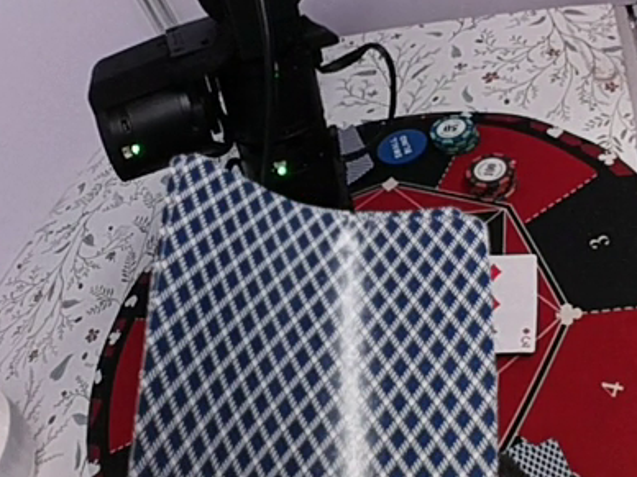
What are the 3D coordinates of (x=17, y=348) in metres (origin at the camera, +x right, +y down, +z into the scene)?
(-0.323, 0.122, 0.536)

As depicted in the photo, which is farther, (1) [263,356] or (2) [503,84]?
(2) [503,84]

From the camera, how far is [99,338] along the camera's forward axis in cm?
49.8

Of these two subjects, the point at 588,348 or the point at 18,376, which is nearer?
the point at 588,348

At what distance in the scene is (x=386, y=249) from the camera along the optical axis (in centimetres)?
10.0

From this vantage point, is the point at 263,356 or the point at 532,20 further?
the point at 532,20

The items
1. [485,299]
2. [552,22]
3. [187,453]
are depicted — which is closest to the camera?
[187,453]

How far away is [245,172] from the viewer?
0.324m

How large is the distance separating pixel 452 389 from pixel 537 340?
0.279 m

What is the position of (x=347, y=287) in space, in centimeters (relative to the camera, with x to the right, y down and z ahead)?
(0.5, 0.8, 9.4)

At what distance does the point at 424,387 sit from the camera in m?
0.085

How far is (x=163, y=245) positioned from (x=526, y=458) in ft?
0.899

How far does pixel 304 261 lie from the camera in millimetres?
95

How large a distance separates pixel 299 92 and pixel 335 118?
0.308m

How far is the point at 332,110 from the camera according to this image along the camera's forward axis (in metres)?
0.610

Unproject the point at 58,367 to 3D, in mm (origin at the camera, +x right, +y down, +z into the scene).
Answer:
(-249, 127, 490)

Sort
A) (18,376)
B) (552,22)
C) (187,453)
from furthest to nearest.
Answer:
(552,22) → (18,376) → (187,453)

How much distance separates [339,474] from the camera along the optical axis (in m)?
0.077

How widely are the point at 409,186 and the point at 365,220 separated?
38.1cm

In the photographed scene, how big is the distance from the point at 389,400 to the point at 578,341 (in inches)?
11.22

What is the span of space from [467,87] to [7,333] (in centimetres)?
56.9

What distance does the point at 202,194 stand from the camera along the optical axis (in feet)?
0.303

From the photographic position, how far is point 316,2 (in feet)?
2.530
